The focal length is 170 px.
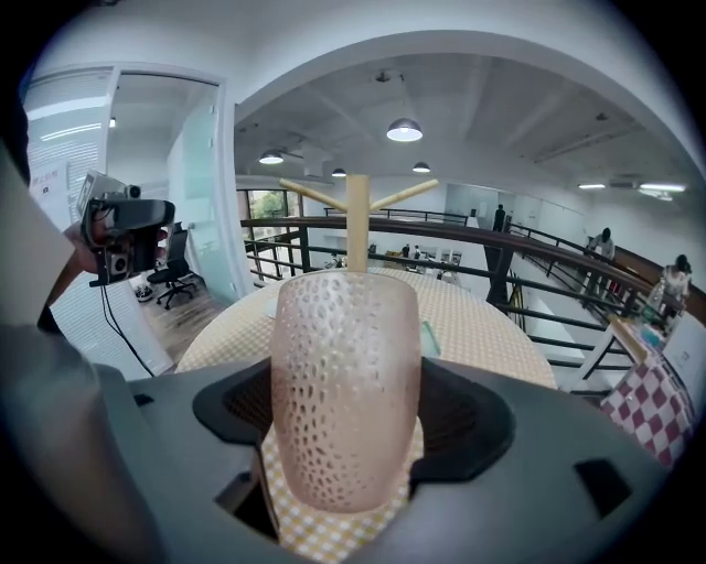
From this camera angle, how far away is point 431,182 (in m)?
0.135

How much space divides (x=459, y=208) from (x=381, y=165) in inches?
131.15

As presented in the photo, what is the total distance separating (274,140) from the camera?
3547 mm

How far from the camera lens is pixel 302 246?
1.301 meters

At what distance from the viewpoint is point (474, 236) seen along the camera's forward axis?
72.6 centimetres

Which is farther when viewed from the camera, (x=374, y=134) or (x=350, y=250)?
(x=374, y=134)

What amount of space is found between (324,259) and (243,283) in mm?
5999

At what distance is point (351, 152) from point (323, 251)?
566.5cm

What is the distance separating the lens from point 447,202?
5.419 metres

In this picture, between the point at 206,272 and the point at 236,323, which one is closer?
the point at 236,323

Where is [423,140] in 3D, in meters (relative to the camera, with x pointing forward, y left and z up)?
(4.215, -2.367, 4.462)

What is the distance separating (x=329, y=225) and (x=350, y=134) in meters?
4.788

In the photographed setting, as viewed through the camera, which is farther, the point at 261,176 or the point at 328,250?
the point at 261,176

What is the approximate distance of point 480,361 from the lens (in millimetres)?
311

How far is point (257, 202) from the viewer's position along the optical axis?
193.28 inches

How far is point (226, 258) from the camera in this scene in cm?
139.5

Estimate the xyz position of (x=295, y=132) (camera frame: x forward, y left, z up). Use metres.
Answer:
(3.598, 1.503, 4.015)

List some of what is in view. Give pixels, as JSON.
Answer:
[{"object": "pinkish dimpled cup", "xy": [346, 386]}]
